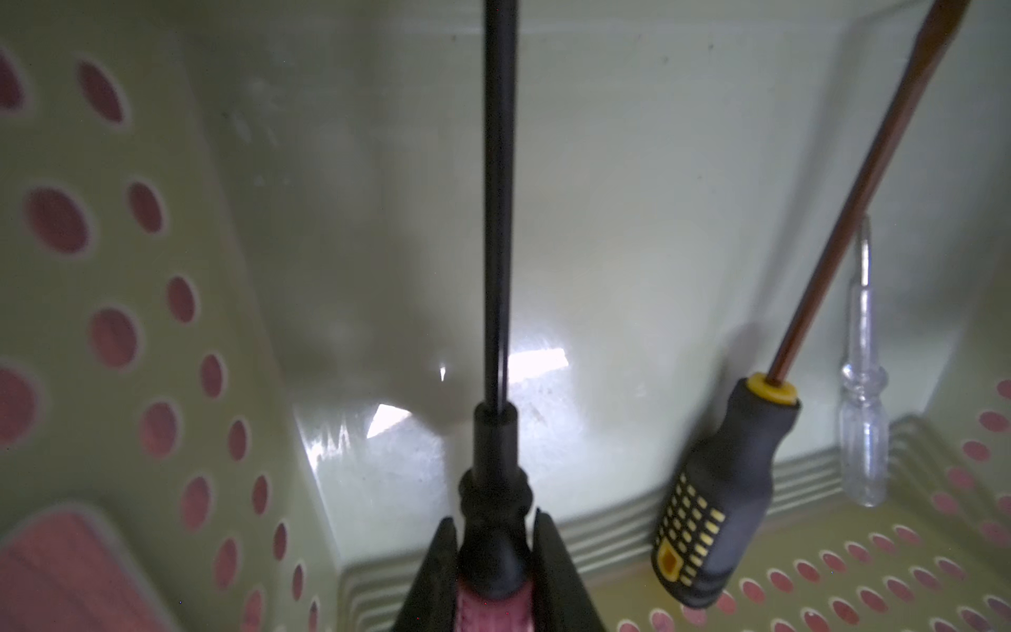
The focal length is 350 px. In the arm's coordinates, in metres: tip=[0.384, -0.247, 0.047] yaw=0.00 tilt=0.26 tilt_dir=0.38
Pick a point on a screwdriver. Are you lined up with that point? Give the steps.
Screwdriver: at (721, 494)
Going straight down, the gripper lands at: (499, 521)
Gap right in the image ≈ 0.082 m
Gap up in the image ≈ -0.018 m (as if seen from straight overhead; perspective puts the point's pixel above the landing spot)
Image right, in the arm's axes = (cos(yaw), sin(yaw)) = (cos(0.00), sin(0.00)) = (1.000, 0.000)
Image up, in the arm's axes = (-sin(yaw), cos(yaw)) = (0.000, 1.000)
Move = gap right × image right + gap up × image up = 0.082 × (1.000, 0.000) + (-0.018) × (0.000, 1.000) = (0.082, -0.018) m
Goal = tip + move = (0.384, -0.247) + (0.082, -0.018) = (0.466, -0.265) m
Distance to move = √(0.082² + (-0.018)²) = 0.084 m
Lined up (within 0.02 m)? 0.084 ≥ 0.02, so no
